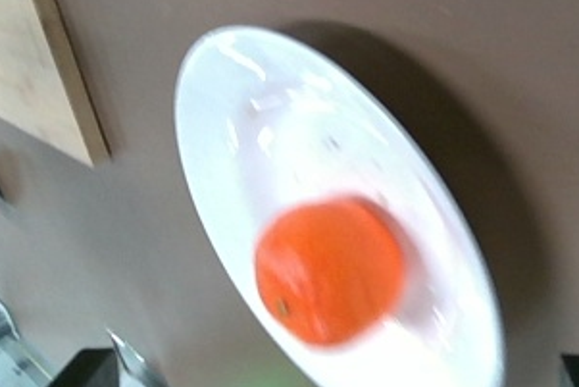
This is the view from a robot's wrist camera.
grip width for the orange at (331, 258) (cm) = 7
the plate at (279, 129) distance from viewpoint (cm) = 39
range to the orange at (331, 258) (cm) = 34
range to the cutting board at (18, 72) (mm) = 644
